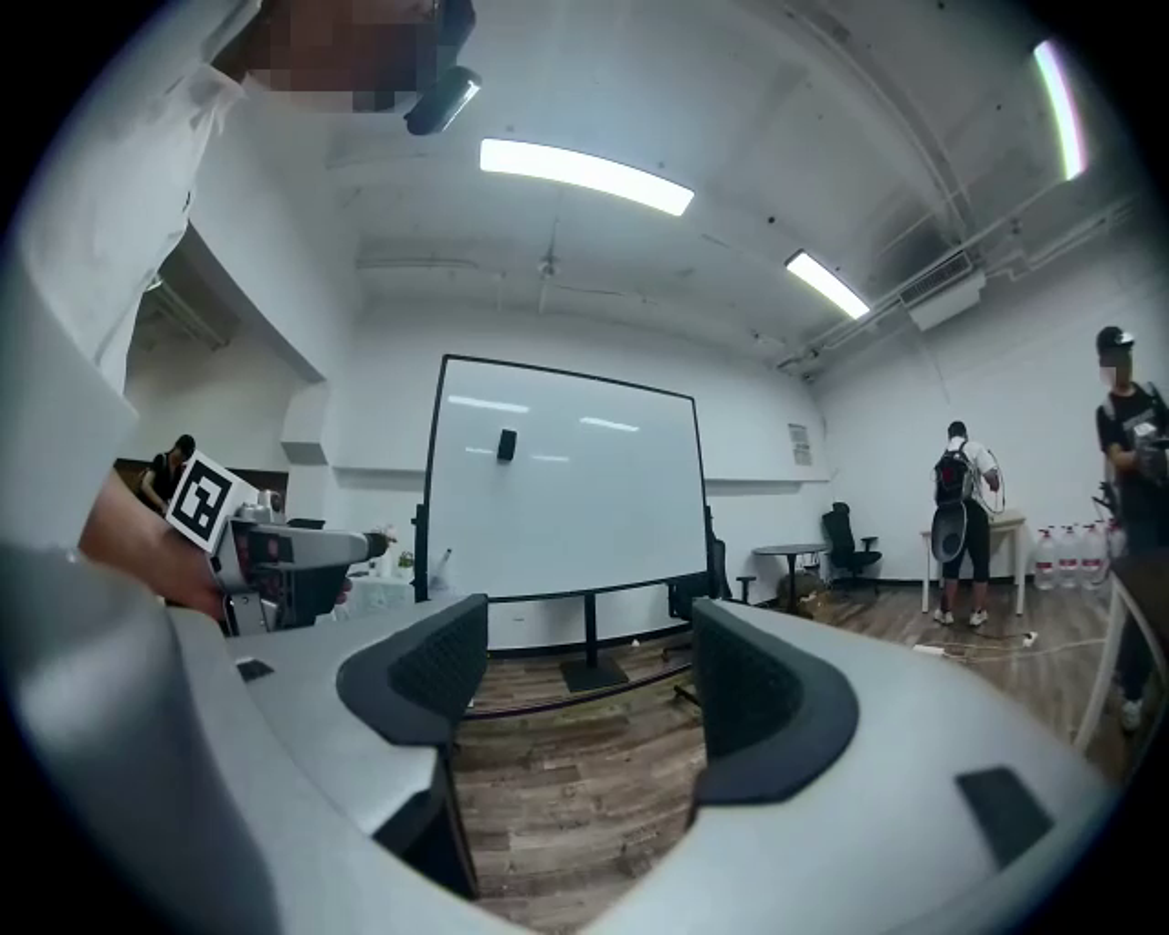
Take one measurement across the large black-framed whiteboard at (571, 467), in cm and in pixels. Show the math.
Physical span ≈ 91.0 cm
Edge pixels: (558, 596), (582, 374)
Span in pixels = √((582 - 558)² + (596 - 374)²) = 223 px
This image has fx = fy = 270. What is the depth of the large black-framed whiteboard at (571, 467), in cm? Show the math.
Distance from the camera = focal length × physical span / span in pixels = 270 × 91.0 / 223 = 110.2 cm
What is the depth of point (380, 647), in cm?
4.7
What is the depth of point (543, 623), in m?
2.065
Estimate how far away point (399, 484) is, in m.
1.958
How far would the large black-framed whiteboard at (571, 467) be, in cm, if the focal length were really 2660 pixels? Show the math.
Distance from the camera = focal length × physical span / span in pixels = 2660 × 91.0 / 223 = 1085.5 cm
